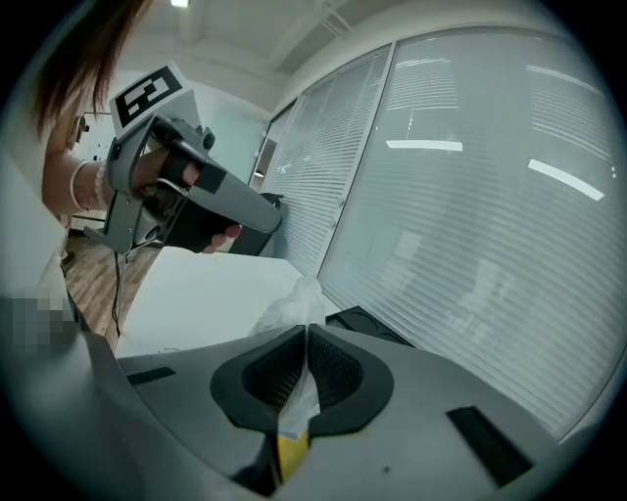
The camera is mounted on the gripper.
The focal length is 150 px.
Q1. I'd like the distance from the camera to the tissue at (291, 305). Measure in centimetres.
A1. Depth: 11.4 centimetres.

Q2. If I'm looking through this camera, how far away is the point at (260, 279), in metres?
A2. Maybe 0.533 metres.

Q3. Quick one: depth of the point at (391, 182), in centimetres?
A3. 43.9 centimetres or so.

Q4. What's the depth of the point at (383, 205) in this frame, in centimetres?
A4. Depth: 45.6 centimetres.

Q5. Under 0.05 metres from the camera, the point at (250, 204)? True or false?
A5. false

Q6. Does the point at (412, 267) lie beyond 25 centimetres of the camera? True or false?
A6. true

